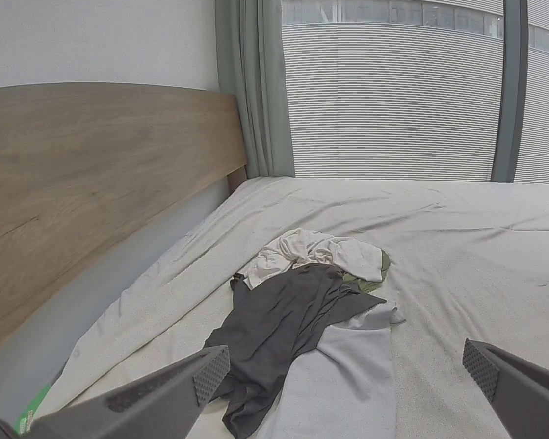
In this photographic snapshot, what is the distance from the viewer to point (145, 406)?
0.054 meters

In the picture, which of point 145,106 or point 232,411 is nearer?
point 232,411

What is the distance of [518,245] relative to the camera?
526 millimetres

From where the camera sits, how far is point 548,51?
0.752 metres

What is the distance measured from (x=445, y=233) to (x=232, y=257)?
635mm

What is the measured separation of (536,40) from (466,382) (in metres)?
1.866

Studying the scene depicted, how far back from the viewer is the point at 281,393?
294mm

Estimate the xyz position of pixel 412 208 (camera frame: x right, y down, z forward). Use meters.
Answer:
(0.520, -0.045, 0.868)

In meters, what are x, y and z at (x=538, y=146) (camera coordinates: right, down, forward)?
(1.592, -0.474, 0.980)

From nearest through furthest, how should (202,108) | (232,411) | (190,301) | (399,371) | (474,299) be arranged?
(232,411) → (399,371) → (474,299) → (190,301) → (202,108)

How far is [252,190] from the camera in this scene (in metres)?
1.240

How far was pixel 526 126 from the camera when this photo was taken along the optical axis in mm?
973

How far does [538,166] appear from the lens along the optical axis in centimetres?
101.8

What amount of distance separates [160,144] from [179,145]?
4.14 inches

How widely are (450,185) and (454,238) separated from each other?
0.663 meters

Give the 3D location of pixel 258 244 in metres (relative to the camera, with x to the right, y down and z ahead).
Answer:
(-0.048, 0.071, 0.749)

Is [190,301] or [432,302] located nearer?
[432,302]

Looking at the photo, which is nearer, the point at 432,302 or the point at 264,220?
the point at 432,302

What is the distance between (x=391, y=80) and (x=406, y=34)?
0.294 meters

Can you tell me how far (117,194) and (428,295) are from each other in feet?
2.550

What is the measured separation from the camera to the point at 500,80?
40.14 inches

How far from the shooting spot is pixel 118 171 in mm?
630

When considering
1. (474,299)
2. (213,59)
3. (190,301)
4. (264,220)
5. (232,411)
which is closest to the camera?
(232,411)
